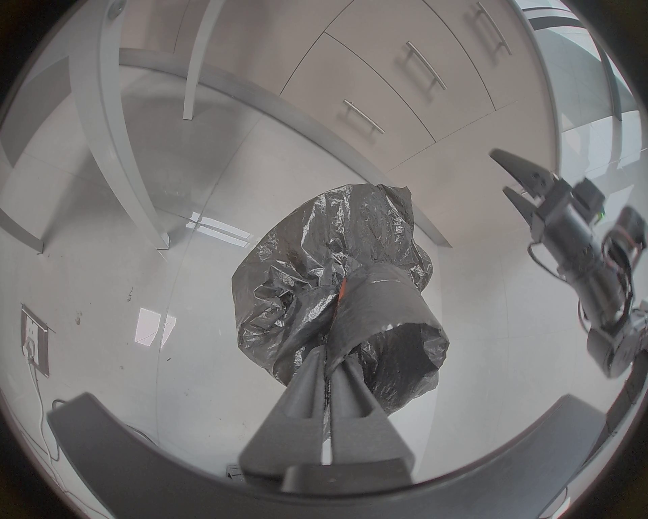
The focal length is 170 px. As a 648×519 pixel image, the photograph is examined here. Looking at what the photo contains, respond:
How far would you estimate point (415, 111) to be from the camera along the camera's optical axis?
36.5 centimetres

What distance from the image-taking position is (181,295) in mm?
271

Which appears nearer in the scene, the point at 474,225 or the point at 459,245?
the point at 474,225

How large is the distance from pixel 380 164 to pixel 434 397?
1218mm

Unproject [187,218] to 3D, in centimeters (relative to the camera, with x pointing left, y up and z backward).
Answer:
(28.7, 8.7, -30.4)

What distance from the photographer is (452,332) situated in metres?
0.835

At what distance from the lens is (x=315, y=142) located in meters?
0.591

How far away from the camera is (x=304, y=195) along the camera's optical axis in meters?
0.503

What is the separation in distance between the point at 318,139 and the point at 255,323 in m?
0.678

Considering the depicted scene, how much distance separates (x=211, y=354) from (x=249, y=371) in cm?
8.5

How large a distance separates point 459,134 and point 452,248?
837mm

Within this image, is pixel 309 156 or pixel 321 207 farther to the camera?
pixel 309 156

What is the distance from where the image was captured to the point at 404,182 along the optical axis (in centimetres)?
63.2

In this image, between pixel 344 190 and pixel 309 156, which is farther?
pixel 309 156

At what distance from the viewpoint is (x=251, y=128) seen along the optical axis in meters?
0.443

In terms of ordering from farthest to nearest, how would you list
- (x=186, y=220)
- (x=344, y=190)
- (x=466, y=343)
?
(x=466, y=343) > (x=186, y=220) > (x=344, y=190)

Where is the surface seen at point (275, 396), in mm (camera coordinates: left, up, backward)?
(107, -308, -322)

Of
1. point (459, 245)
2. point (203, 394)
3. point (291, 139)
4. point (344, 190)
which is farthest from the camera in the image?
point (459, 245)

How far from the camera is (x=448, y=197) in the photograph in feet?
2.091

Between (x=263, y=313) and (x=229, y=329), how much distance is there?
0.889 ft

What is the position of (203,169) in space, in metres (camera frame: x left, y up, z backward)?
(0.290, 0.216, -0.340)

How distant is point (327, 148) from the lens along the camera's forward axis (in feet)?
2.005

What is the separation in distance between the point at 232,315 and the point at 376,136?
0.638m
